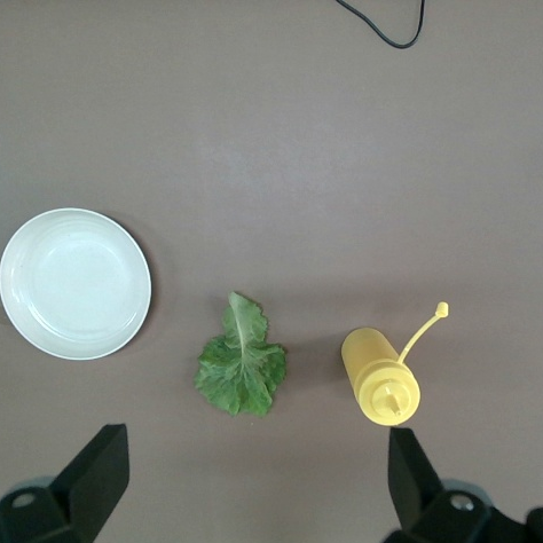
How far away along the pointing direction is the lettuce leaf from the gripper fingertips? Use centimeters.
=> 41.4 cm
Do I correct left or right to get aligned with the lettuce leaf?
=> left
need to line the fingers up with the yellow squeeze bottle, which way, left or right?
=> right
What is the distance between the camera and the yellow squeeze bottle? Use centimeters.
=> 43.2 cm
